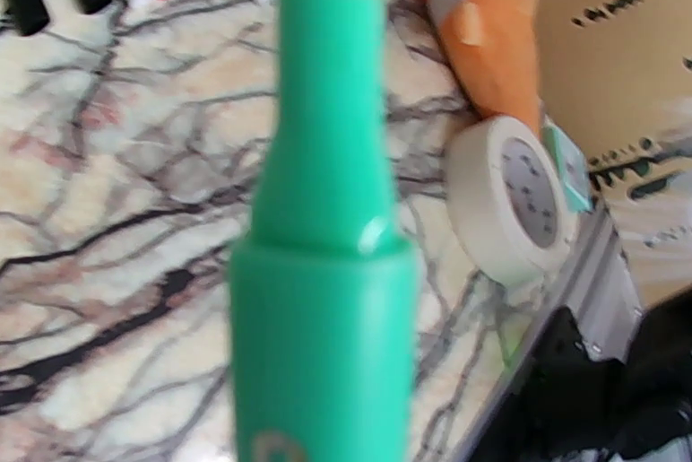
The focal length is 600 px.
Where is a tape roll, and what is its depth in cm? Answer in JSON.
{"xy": [511, 215], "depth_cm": 36.5}
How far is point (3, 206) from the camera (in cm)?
19.5
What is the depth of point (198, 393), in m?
0.234
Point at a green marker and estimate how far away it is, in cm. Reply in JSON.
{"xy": [324, 269], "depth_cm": 4.0}
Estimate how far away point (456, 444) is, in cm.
33.6
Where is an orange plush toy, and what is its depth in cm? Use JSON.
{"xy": [483, 8], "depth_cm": 38.0}
